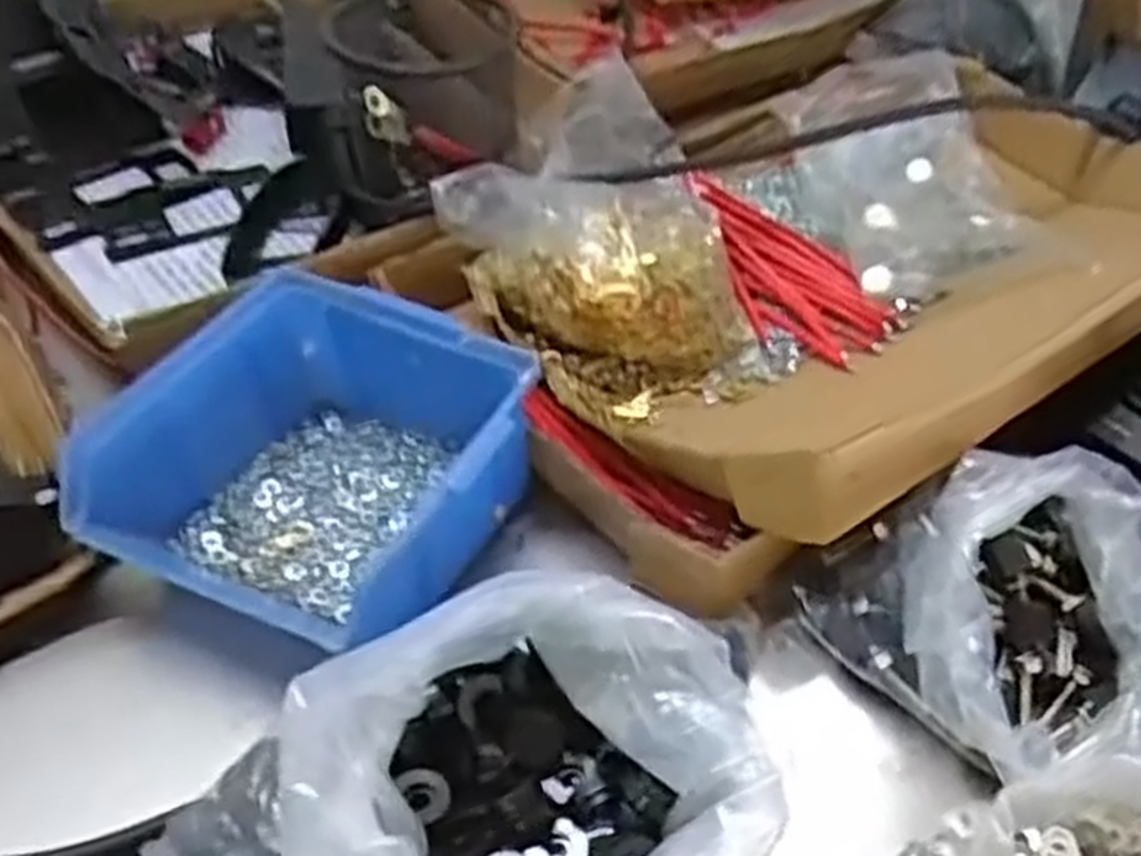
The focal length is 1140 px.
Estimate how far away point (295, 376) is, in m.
0.397
